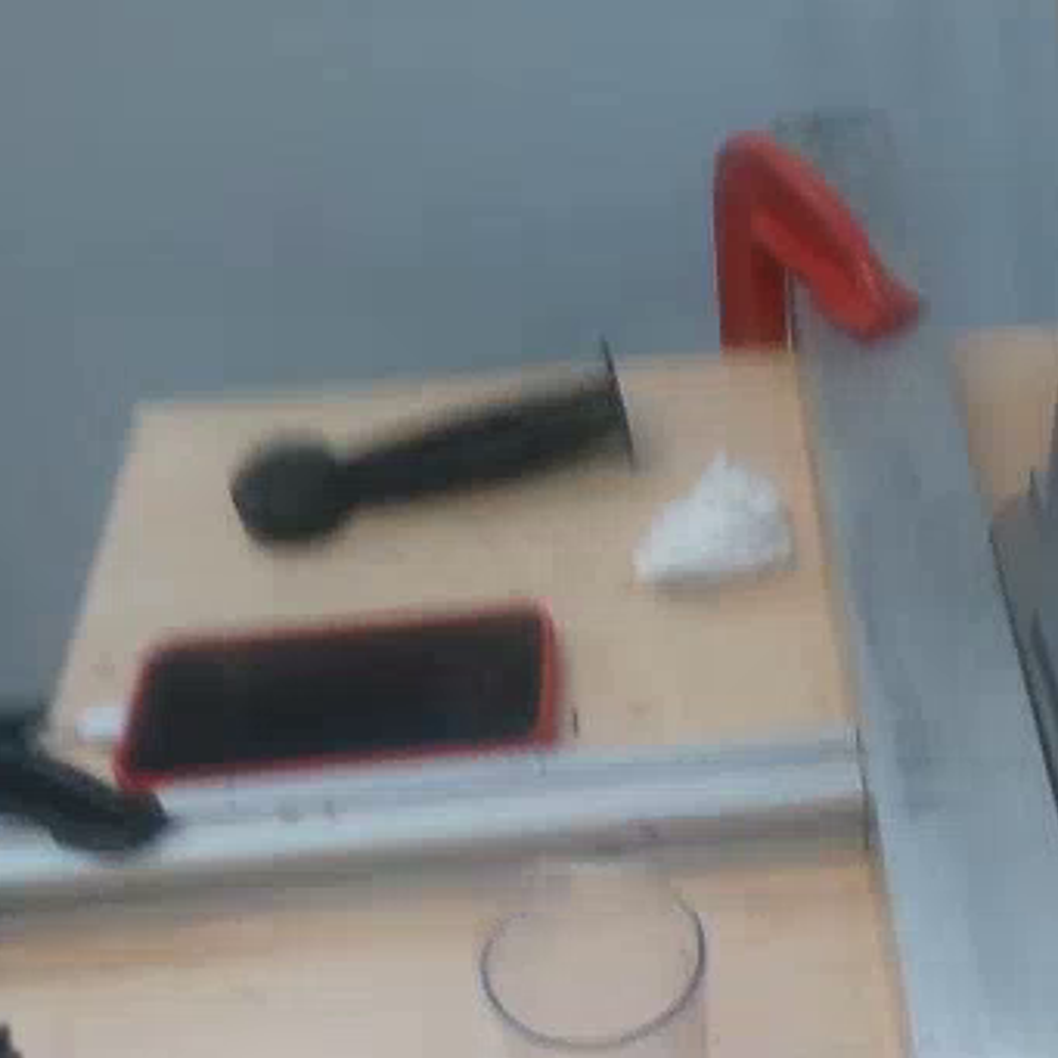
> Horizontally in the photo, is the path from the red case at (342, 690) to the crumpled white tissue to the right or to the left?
right
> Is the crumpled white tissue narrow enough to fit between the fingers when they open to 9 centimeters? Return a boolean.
true
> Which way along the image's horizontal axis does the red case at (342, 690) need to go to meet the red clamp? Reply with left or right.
right
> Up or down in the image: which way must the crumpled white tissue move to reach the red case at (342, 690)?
down
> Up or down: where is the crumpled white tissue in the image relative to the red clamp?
down
